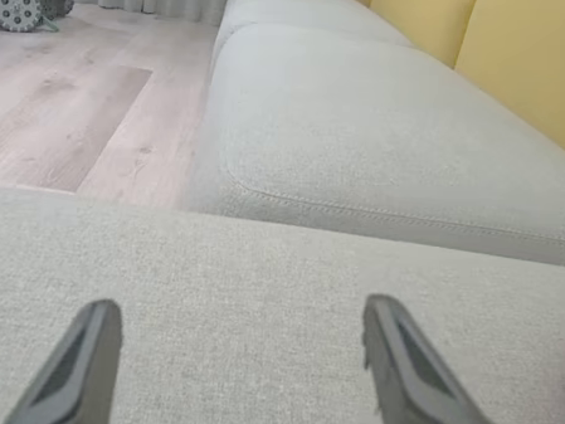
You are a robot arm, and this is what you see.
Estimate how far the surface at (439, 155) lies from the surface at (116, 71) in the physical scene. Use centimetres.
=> 177.1 centimetres
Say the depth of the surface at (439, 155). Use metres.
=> 0.769 metres
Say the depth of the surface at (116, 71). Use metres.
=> 2.282 metres
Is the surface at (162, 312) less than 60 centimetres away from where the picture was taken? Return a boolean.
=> True
